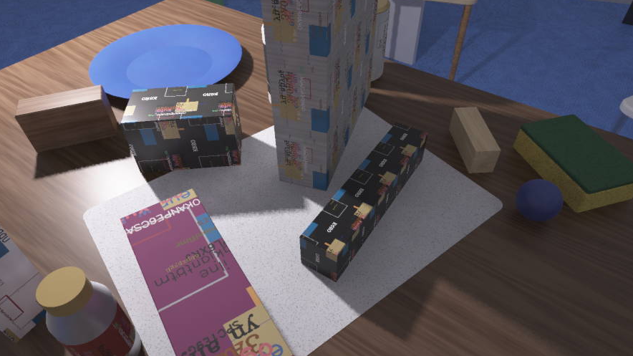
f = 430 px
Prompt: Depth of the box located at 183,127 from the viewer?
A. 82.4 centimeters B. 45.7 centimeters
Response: B

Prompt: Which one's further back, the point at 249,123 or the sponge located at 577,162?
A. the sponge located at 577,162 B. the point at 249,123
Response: B

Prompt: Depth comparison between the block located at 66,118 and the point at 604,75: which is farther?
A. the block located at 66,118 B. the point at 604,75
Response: B

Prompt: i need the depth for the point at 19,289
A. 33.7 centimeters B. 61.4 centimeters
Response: A

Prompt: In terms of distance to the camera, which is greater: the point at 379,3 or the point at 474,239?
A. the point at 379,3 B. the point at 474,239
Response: A

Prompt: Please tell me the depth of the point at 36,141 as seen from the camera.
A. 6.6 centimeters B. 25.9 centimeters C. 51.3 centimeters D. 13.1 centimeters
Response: C

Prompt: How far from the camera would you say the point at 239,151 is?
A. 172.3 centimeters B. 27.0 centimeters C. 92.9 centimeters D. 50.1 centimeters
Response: D

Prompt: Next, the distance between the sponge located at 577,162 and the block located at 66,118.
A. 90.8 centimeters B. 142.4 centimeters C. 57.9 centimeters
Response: C

